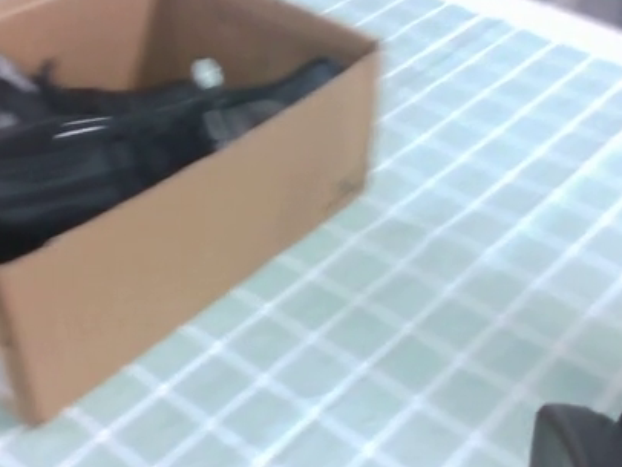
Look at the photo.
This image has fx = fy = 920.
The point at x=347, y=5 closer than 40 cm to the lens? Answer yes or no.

No

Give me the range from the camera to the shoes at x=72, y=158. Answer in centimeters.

56.1 cm

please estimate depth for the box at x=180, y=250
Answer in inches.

20.6 in

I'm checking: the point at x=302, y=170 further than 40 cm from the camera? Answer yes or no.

Yes

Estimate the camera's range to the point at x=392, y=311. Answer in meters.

0.581 m

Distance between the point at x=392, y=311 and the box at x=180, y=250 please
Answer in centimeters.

14.4 cm

